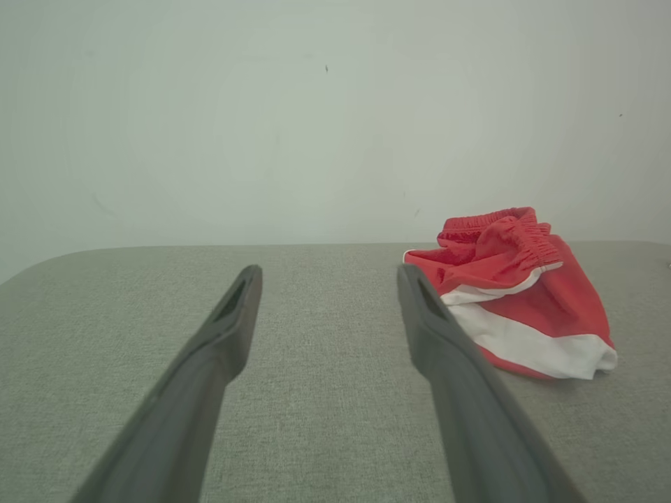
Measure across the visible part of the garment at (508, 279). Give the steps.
Physical size ≈ 19.2 cm
Opposite edges: (455, 217), (592, 377)
Apparent size = √((592 − 455)² + (377 − 217)²) = 211 px
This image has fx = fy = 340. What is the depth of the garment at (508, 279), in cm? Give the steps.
Depth = focal length × physical size ÷ apparent size = 340 × 19.2 ÷ 211 = 30.9 cm
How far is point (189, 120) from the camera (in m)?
0.56
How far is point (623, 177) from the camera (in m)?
0.67
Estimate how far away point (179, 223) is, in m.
0.63
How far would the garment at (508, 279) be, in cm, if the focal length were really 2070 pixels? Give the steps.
Depth = focal length × physical size ÷ apparent size = 2070 × 19.2 ÷ 211 = 188.4 cm
